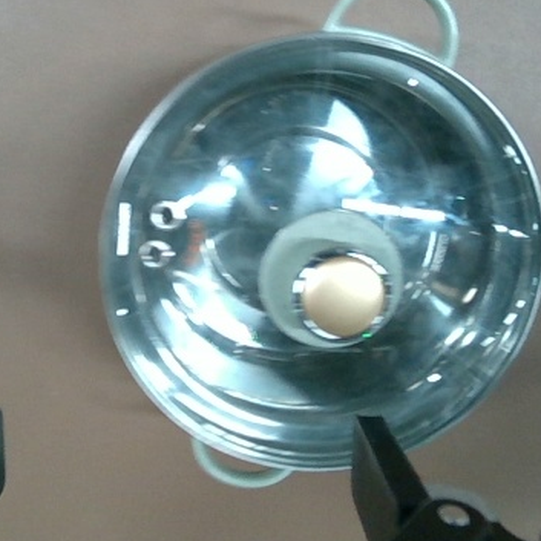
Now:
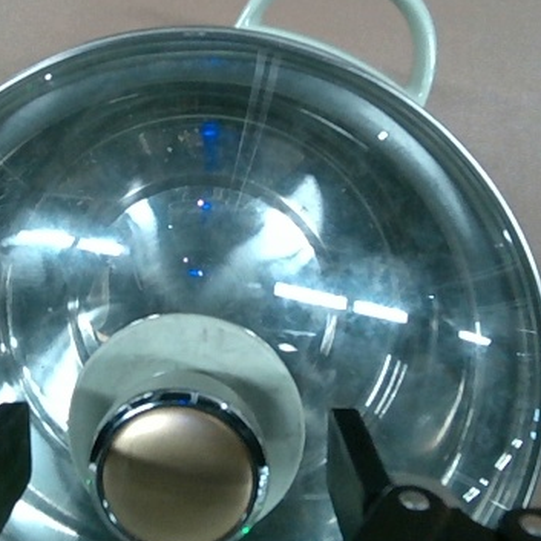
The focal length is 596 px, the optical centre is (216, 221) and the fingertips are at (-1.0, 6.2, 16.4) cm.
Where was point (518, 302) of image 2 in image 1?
[523, 197]
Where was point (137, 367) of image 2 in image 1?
[305, 244]
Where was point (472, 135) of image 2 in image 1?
[476, 77]
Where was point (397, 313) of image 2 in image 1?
[436, 213]
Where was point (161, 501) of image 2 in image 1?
[336, 311]
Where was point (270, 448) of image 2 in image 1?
[390, 279]
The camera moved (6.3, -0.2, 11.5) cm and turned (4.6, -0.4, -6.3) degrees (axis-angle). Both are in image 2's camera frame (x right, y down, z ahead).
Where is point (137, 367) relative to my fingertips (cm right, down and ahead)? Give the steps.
Same point in image 1: (305, 244)
Lens distortion: small
Corrected for the turn = (305, 244) rotated by (-4.6, 0.4, 6.3) degrees = (304, 302)
Shift in x = 304 − 137 = 167 px
Pixels from centre = 304 − 216 = 88 px
Depth = (focal length × move right − pixels from centre × move ahead) / shift = (596 × 6.3 − 88 × 11.5) / 167 = (3754.8 − 1012) / 167 = 2742.8 / 167 = 16.4 cm
Right of the camera = (x − centre x) × depth / focal length = (137 − 216) × 16.4 / 596 = -2.2 cm
Down from the camera = (y − centre y) × depth / focal length = (367 − 221) × 16.4 / 596 = 4.0 cm
From the fingertips = (right, down, depth) − fingertips = (-2.2, 4.0, 16.4) − (-1.0, 6.2, 16.4) = (-1.2, -2.2, 0.0) cm
Between the fingers? no
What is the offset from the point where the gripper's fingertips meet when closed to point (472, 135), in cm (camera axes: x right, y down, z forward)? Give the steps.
Same point in image 1: (476, 77)
Lens distortion: small
Corrected for the turn = (476, 77) rotated by (-4.6, 0.4, 6.3) degrees = (489, 155)
Shift in y = 155 − 135 = 20 px
Pixels from centre = 155 − 221 = -66 px
Depth = (focal length × move down − pixels from centre × move ahead) / shift = (596 × (-0.2) − (-66) × 11.5) / 20 = (-119.2 − (-759)) / 20 = 639.8 / 20 = 32.0 cm
Right of the camera ≈ 13.9 cm
Down from the camera ≈ -4.6 cm
From the fingertips = (right, down, depth) − fingertips = (13.9, -4.6, 32.0) − (-1.0, 6.2, 16.4) = (14.9, -10.8, 15.6) cm
Between the fingers? no
